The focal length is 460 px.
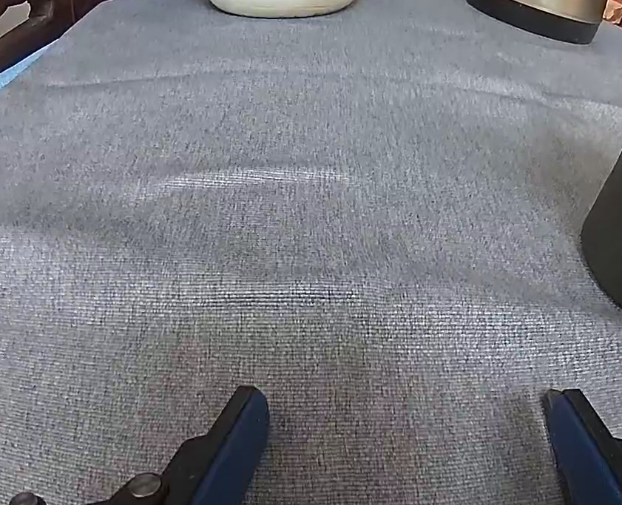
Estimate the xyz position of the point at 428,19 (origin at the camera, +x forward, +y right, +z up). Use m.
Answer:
(0.358, 0.095, 0.210)

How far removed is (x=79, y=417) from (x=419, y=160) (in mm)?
175

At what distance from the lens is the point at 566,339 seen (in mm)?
139

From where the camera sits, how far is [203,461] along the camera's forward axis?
83mm

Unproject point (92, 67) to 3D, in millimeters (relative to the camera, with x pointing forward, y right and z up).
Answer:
(274, -159, 127)

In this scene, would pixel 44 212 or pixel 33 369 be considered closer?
pixel 33 369

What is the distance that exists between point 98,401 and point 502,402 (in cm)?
12.4

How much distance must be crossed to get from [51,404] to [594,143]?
0.982ft

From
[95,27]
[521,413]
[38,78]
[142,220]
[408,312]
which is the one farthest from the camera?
[95,27]

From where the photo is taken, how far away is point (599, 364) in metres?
0.131

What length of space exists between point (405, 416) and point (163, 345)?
0.253ft

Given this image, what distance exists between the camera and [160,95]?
24.2cm

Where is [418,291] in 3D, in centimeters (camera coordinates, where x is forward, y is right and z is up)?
(15.3, 3.7, -1.3)

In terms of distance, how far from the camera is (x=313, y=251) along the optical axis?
16.4cm

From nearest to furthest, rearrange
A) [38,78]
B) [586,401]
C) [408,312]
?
[586,401]
[408,312]
[38,78]

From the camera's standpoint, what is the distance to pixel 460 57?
0.302 m

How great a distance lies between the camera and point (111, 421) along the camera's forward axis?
0.119 meters

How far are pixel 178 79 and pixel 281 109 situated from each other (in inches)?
3.03

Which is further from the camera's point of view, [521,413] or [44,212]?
[44,212]

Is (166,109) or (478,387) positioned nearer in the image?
(478,387)

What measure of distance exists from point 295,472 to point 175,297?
70mm

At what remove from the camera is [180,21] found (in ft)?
1.089

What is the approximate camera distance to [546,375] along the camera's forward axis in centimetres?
13.0
